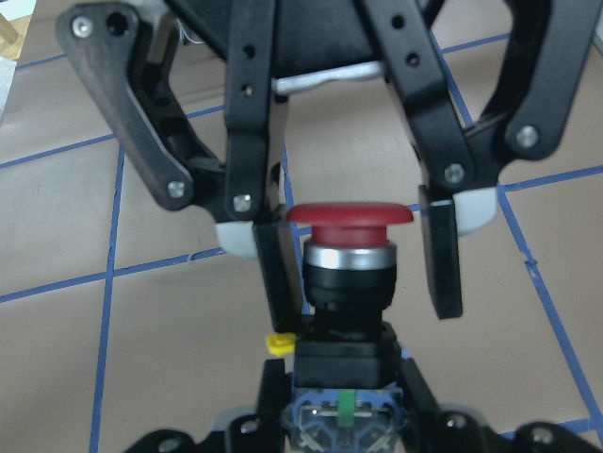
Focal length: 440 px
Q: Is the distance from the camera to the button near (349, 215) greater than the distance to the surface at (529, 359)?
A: Nope.
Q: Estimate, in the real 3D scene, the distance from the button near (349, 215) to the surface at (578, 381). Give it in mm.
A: 385 mm.
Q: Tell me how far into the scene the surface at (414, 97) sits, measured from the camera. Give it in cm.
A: 10.6 cm.
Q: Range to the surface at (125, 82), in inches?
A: 4.5 in.
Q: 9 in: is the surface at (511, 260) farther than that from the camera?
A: Yep.
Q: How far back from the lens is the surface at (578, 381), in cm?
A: 39.1 cm.
